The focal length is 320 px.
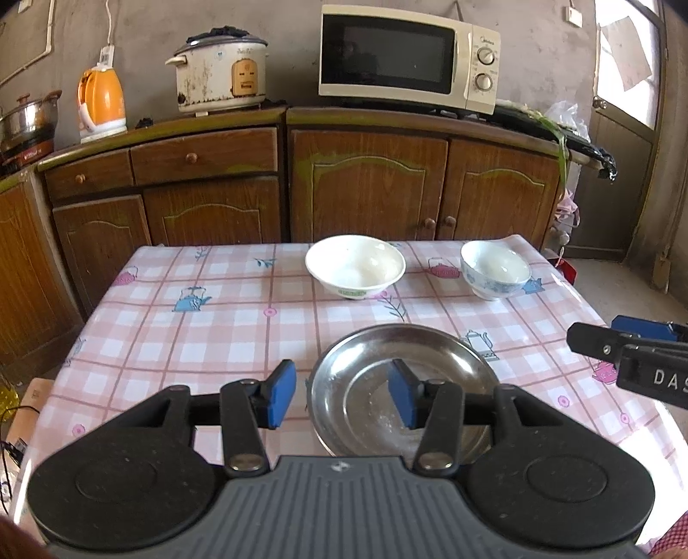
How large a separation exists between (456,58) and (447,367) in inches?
28.77

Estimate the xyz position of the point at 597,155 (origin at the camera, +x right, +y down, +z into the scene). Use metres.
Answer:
(0.800, -0.430, 0.691)

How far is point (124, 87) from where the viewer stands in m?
0.857

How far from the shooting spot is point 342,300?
494 mm

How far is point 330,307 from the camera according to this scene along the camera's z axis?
47.9cm

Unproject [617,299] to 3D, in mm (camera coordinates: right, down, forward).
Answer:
(1544, 34, 1299)

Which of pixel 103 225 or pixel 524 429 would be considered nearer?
pixel 524 429

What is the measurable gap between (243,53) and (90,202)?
58.7 centimetres

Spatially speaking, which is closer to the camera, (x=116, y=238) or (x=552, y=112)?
(x=116, y=238)

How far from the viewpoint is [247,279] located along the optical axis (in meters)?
0.528

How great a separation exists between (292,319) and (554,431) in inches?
16.23

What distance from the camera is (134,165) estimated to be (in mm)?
621

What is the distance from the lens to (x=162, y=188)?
685 mm

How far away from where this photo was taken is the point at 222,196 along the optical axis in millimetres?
726

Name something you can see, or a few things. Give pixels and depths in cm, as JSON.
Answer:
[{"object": "steel plate", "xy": [364, 395], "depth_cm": 35.0}]

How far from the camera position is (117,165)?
0.613m

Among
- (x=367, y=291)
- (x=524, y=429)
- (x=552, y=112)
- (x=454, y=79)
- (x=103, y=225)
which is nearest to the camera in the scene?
(x=524, y=429)

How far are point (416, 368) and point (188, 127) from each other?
0.689m
